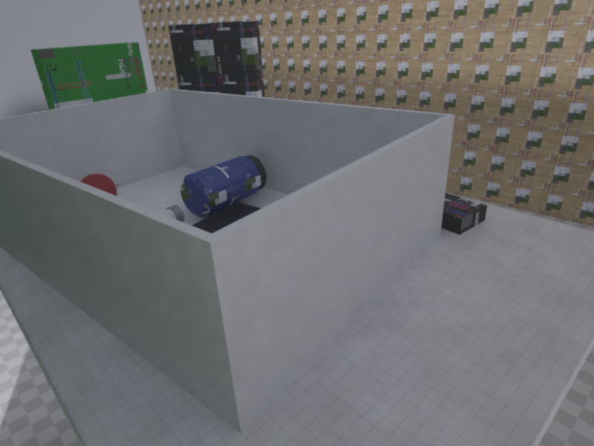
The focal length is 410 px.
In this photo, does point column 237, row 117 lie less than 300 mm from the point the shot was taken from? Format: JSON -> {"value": false}
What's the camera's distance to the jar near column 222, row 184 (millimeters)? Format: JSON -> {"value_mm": 653}
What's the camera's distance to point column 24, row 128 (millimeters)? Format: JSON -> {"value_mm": 668}
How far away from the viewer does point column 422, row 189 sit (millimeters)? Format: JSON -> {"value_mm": 495}
